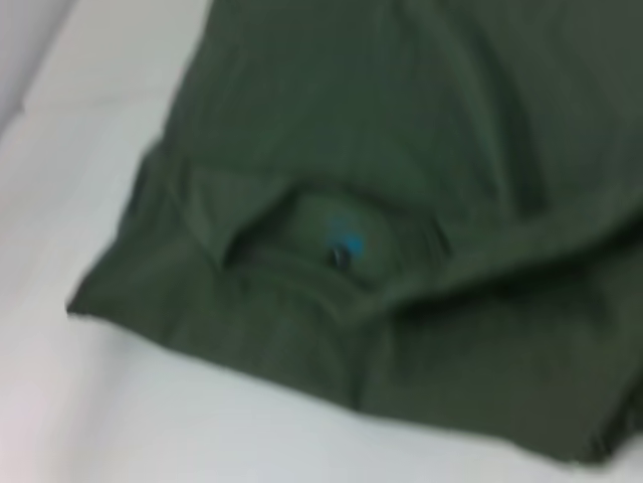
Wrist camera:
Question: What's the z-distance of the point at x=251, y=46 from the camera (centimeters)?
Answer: 59.3 centimeters.

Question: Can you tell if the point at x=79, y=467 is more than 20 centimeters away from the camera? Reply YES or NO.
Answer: YES.

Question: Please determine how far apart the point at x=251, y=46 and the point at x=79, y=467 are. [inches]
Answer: Somewhere around 15.8 inches.

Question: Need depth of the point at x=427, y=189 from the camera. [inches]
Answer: About 15.9 inches.

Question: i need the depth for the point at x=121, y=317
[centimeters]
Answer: The camera is 50.7 centimeters from the point at x=121, y=317.

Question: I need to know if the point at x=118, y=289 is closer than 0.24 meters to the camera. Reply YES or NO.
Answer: NO.

